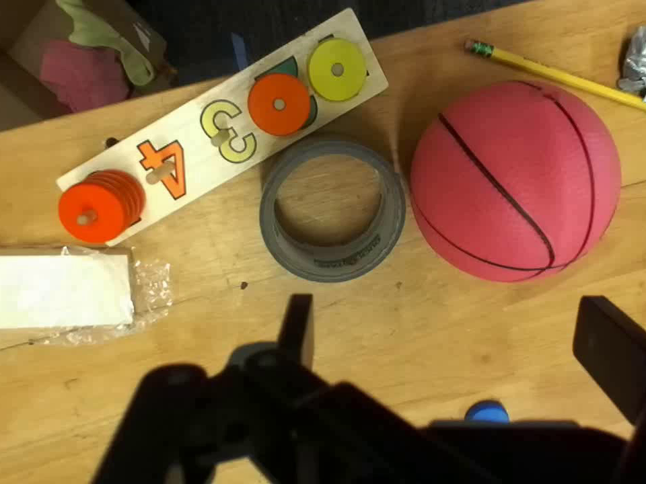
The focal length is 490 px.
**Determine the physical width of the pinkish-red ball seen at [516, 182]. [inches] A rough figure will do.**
4 inches

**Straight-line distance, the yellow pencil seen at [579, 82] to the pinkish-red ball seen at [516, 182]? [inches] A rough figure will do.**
6 inches

